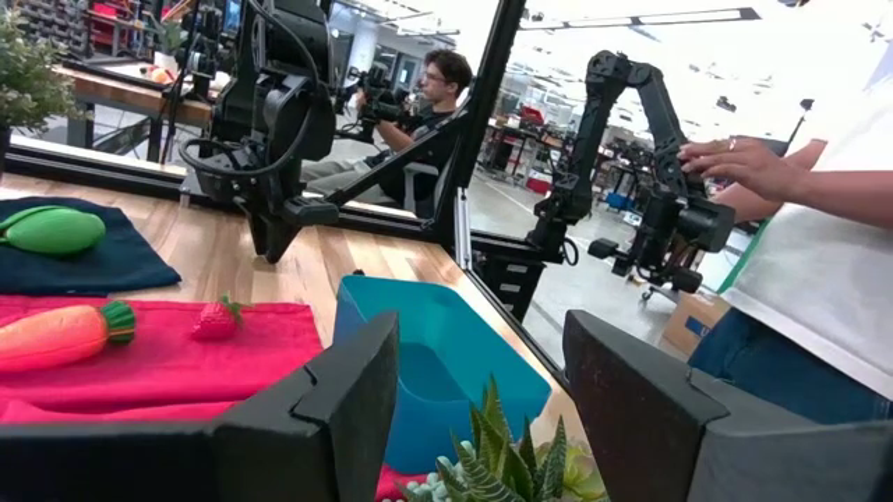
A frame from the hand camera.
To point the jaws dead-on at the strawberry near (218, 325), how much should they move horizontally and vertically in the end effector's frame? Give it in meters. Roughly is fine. 0.21 meters left; 0.13 meters down
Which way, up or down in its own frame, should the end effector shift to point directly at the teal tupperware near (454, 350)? down
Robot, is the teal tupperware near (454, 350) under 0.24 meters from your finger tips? no
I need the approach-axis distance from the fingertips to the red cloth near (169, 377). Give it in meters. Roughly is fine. 0.18 meters
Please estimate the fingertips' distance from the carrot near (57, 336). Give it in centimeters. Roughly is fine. 34 centimeters
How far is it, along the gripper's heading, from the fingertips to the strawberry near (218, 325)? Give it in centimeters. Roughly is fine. 25 centimeters
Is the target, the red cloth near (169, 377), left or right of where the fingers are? left
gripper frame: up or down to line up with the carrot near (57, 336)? down
